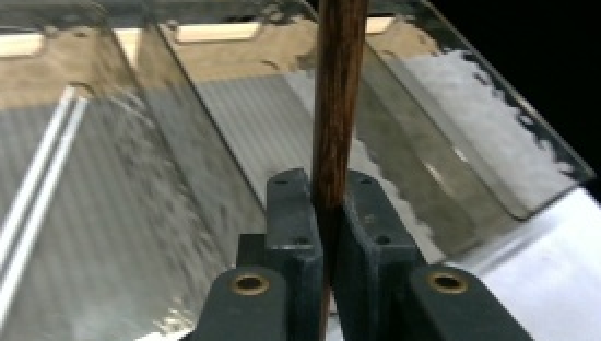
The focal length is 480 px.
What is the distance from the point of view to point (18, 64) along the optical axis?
32.2 cm

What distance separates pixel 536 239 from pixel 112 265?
16.04 inches

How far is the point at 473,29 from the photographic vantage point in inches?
31.58

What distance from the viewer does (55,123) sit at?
32.7cm

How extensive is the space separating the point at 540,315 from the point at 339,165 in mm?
417

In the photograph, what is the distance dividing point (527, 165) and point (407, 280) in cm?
47.7

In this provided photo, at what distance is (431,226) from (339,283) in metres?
0.288

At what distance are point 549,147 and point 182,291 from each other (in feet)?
1.258

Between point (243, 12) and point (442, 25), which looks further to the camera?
point (442, 25)

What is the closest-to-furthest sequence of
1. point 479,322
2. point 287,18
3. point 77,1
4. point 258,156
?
point 479,322 → point 77,1 → point 258,156 → point 287,18

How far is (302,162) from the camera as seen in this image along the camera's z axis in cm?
41.1

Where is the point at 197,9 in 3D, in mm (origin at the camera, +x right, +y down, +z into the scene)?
(-82, -127, 372)

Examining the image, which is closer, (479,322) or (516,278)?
(479,322)

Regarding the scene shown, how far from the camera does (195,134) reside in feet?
1.040

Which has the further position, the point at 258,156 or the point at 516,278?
the point at 516,278

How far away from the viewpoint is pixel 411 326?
0.068m

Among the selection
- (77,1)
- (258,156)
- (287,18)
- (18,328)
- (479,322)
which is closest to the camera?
(479,322)

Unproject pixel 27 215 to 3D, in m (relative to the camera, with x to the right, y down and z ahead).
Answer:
(-0.167, 0.027, 0.281)

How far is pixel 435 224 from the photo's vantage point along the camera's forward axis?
0.359m

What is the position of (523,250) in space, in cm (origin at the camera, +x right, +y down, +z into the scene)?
(21.6, 7.8, 46.8)

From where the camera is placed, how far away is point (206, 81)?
42.6 cm

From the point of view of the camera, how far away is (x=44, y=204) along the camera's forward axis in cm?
29.1

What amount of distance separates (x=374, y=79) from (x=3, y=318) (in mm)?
332
